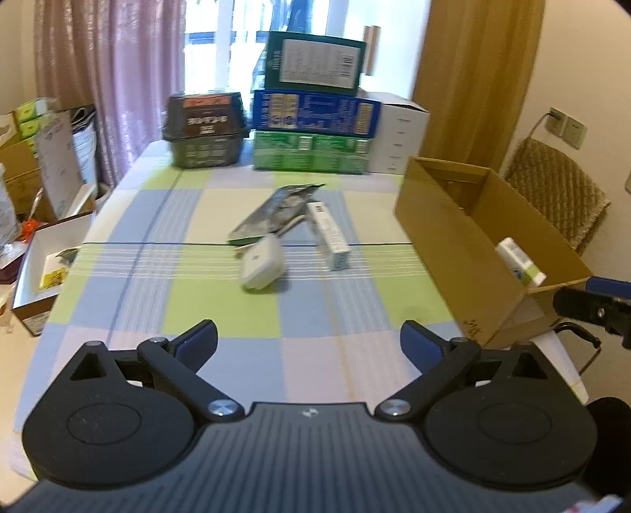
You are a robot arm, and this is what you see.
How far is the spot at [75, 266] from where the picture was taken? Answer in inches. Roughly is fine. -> 15 inches or so.
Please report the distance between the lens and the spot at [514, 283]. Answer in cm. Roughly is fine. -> It's about 27 centimetres away.
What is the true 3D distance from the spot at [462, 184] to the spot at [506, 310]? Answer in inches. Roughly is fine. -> Around 14 inches, point to point.
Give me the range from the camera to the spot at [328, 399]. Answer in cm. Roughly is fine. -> That's 29 centimetres.
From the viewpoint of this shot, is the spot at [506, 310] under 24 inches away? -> Yes.
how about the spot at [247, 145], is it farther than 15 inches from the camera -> Yes.
